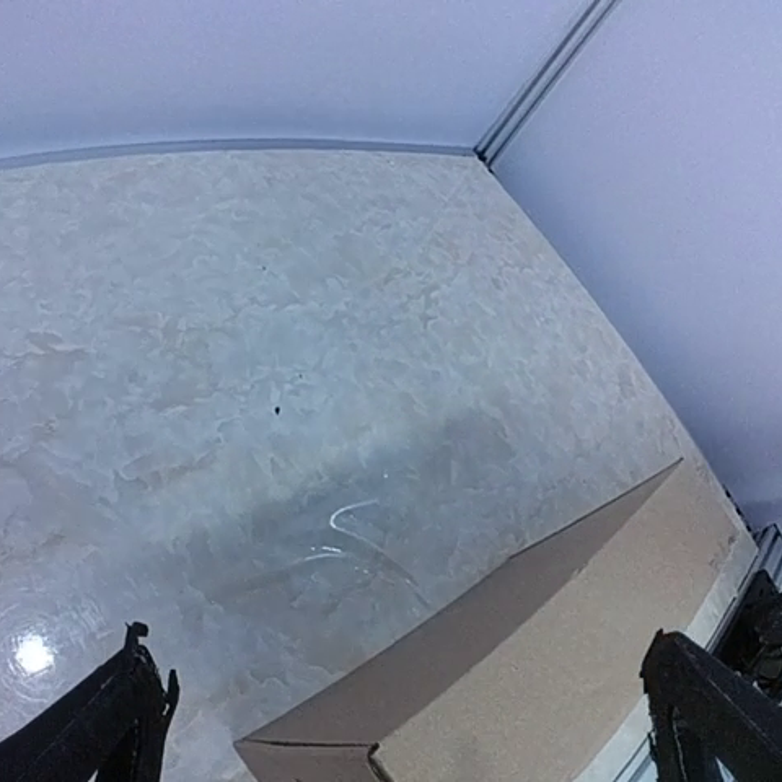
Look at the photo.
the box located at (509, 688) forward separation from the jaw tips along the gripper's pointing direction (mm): 53
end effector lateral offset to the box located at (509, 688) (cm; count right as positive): 4
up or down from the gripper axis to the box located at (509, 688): down
